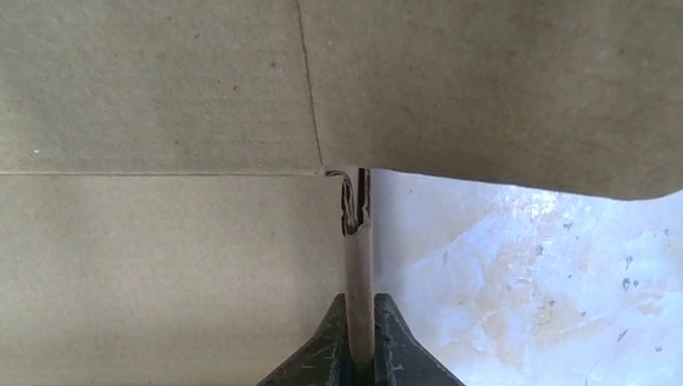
Does the spot at pixel column 639, row 116 lie beyond 20cm of the camera? (yes/no) Answer: No.
What's the distance between the spot at pixel column 465, row 295 and the spot at pixel column 191, row 273 (cm)? Answer: About 8.1cm.
How far away from the viewer does the spot at pixel column 191, row 273 sit (cm)? Answer: It's 15.6cm away.
